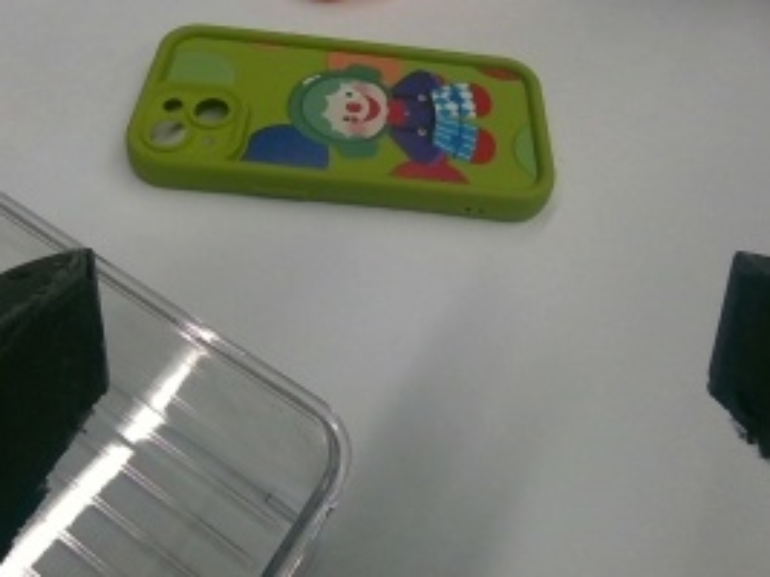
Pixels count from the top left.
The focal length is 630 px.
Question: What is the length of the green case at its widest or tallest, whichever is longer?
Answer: about 15.0 centimetres

